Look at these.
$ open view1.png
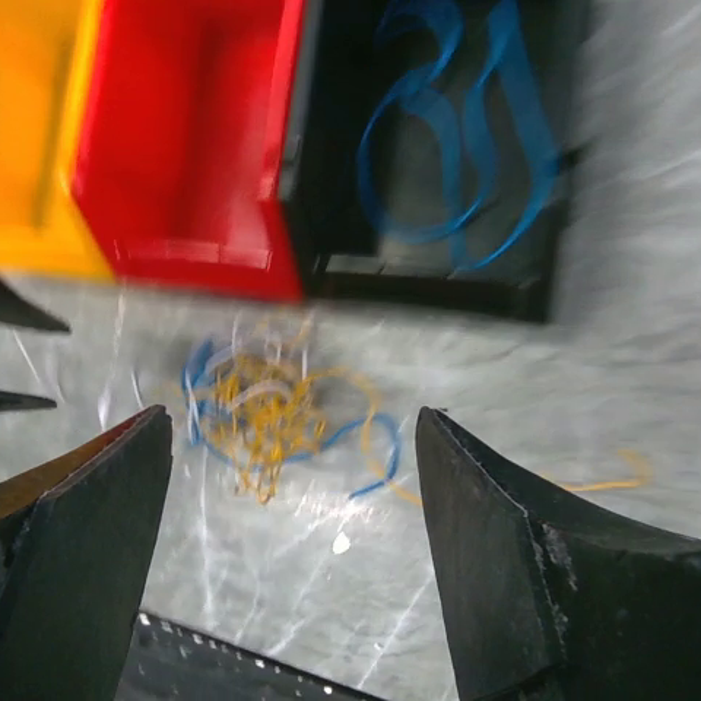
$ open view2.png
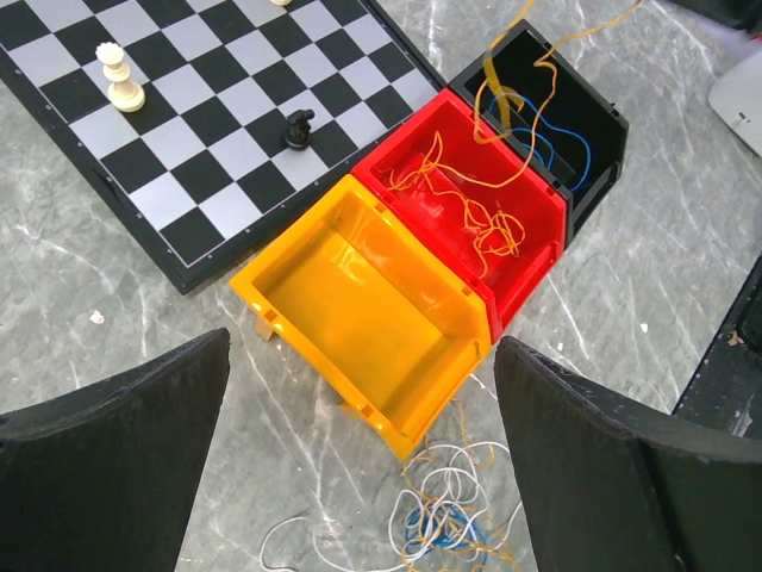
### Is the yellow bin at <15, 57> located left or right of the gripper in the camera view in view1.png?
left

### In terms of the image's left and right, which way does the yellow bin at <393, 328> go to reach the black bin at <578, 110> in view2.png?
right

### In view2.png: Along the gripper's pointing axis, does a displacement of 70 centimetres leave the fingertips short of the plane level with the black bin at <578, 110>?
no

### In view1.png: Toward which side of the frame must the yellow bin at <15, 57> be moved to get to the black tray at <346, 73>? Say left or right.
right

